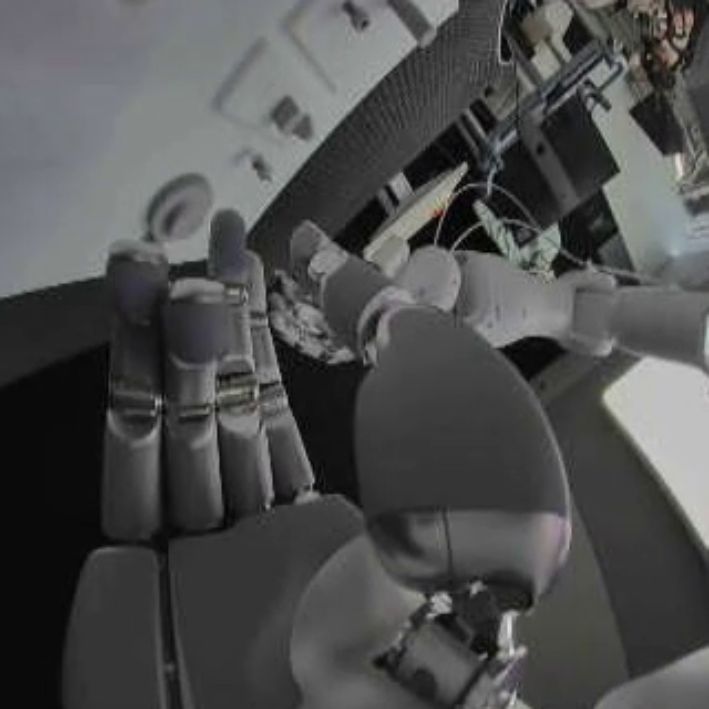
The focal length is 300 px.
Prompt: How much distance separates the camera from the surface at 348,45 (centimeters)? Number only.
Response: 19.0

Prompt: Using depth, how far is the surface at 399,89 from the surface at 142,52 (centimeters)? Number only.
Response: 31.8

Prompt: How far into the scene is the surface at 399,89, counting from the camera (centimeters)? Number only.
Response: 31.8

